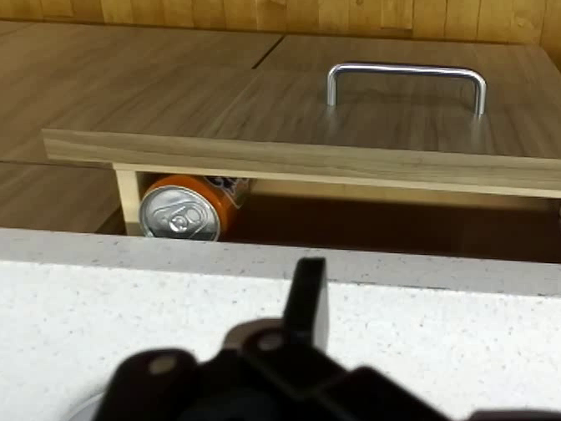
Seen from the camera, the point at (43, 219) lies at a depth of 49.6 centimeters.
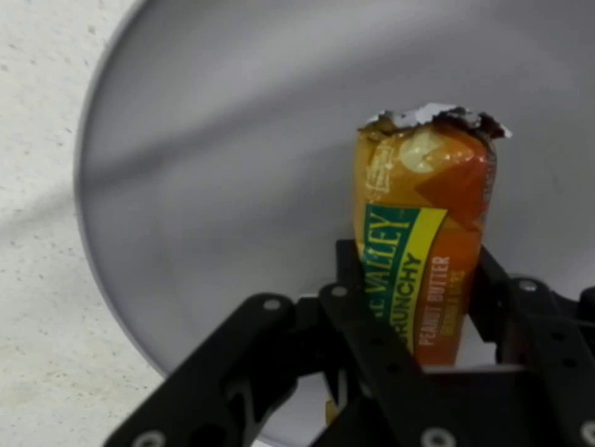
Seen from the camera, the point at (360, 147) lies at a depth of 14.0 centimeters.
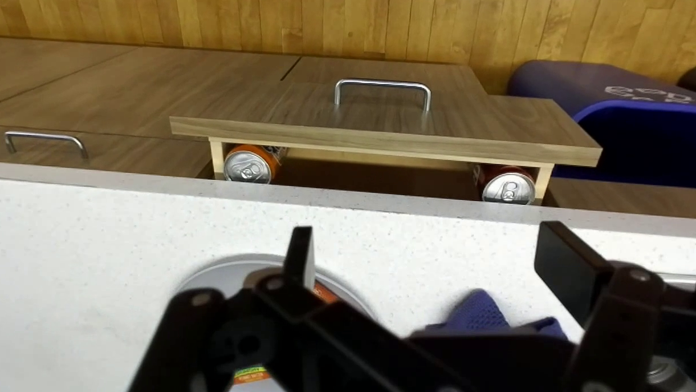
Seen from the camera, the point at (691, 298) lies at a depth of 11.2 centimeters.
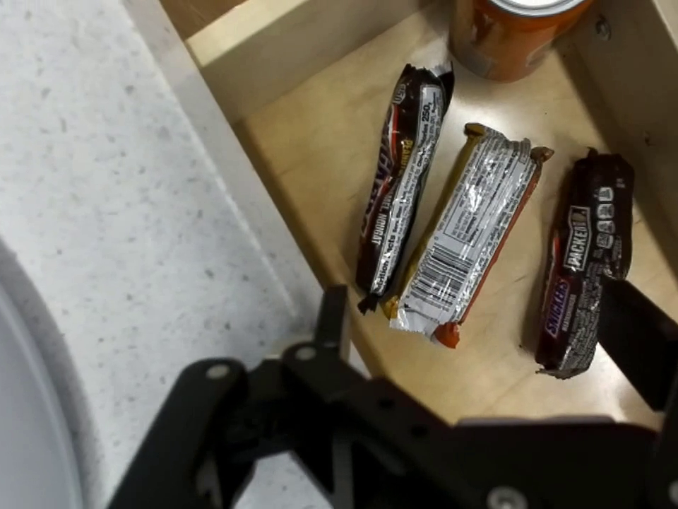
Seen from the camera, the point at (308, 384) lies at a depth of 10.5 centimeters.
